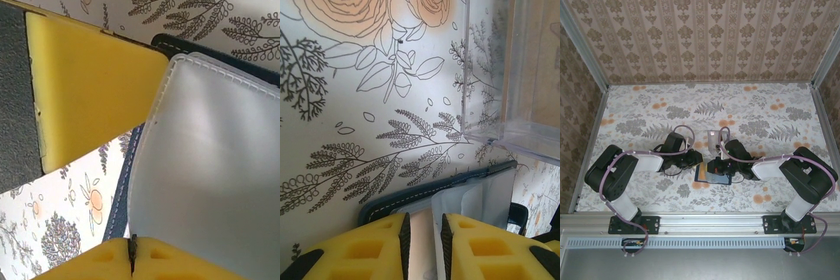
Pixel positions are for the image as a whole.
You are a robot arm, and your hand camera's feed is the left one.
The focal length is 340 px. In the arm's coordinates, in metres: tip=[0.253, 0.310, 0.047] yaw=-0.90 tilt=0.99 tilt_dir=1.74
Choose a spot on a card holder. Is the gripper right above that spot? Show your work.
Card holder: pixel (263, 179)
Going straight down, the gripper lands at: (202, 231)
Error right in the picture ≈ 0.022 m
Error up in the picture ≈ 0.021 m
Picture right, in the arm's axes = (cos(yaw), sin(yaw)) = (cos(-0.90), sin(-0.90)) = (0.622, -0.783)
Picture up, in the arm's axes = (-sin(yaw), cos(yaw)) = (0.783, 0.622)
Move = error right × picture right + error up × picture up = 0.022 × (0.622, -0.783) + 0.021 × (0.783, 0.622) = (0.030, -0.004) m
New position = tip + move = (0.253, 0.310) + (0.030, -0.004) = (0.283, 0.306) m
Length of the move = √(0.030² + (-0.004)²) = 0.030 m
Lined up (within 0.02 m)? 0.030 ≥ 0.02, so no
